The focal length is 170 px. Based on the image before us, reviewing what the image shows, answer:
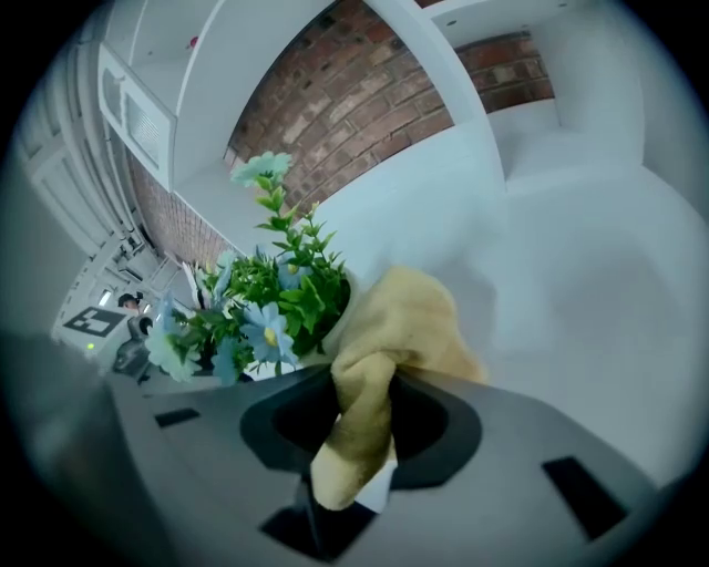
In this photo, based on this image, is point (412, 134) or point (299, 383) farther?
point (412, 134)

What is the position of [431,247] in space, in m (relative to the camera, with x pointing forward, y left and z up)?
(0.235, -0.106, 0.050)

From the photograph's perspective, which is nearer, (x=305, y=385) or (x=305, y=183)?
(x=305, y=385)

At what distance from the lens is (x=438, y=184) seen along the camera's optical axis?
0.282 meters

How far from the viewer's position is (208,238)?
116.3 centimetres

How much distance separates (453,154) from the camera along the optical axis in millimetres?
284

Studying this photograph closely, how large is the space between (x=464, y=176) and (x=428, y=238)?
0.150 m

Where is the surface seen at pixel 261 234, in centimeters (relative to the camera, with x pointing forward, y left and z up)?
(59.8, 38.8, 18.7)

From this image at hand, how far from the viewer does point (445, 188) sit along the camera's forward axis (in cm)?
26.6

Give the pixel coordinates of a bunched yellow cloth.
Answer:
(387, 326)

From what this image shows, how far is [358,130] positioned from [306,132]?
0.588 feet

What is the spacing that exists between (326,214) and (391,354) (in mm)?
594

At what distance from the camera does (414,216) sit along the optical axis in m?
0.291

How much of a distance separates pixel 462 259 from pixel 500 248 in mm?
48

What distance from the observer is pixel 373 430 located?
8.1 centimetres

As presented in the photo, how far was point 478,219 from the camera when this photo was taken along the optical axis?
0.200 m

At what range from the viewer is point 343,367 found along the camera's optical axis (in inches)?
3.68

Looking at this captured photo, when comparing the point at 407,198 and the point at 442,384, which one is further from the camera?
the point at 407,198
